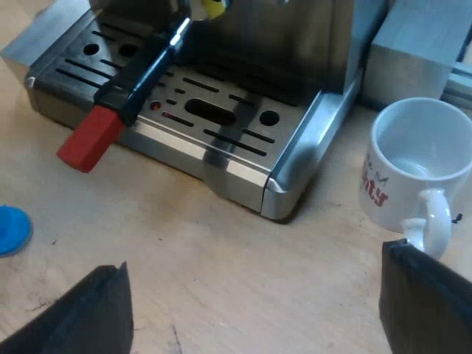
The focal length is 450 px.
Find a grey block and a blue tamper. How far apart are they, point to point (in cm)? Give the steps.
Grey block: at (413, 51), depth ≈ 41.9 cm
Blue tamper: at (12, 228), depth ≈ 43.4 cm
Offset in the image plane ≈ 41.2 cm
Depth offset = 43.4 − 41.9 = 1.5 cm
Total distance = √(offset in the image plane² + depth offset²) = √(41.2² + 1.5²) = 41.2 cm
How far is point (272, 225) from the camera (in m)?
0.431
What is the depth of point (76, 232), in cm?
44.7
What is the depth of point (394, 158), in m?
0.435
